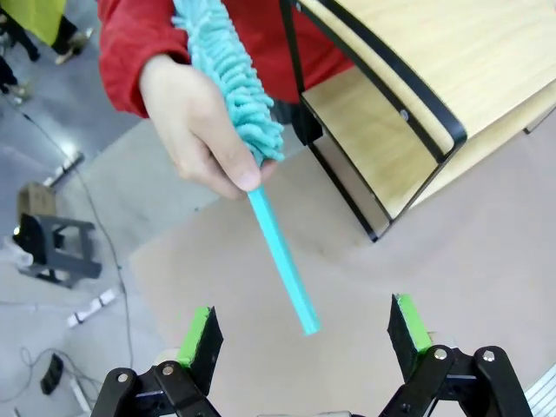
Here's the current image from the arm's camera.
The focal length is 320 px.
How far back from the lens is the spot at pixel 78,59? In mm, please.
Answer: The camera is 2057 millimeters from the spot at pixel 78,59.
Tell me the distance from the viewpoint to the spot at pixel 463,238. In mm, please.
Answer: That's 462 millimeters.
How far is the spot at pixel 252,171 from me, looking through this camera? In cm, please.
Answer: Around 20.1 centimeters.
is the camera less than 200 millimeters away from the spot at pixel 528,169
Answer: No
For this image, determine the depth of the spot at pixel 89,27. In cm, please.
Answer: The spot at pixel 89,27 sits about 210.7 centimeters away.
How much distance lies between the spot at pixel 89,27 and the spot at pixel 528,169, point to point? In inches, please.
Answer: About 125.5 inches.
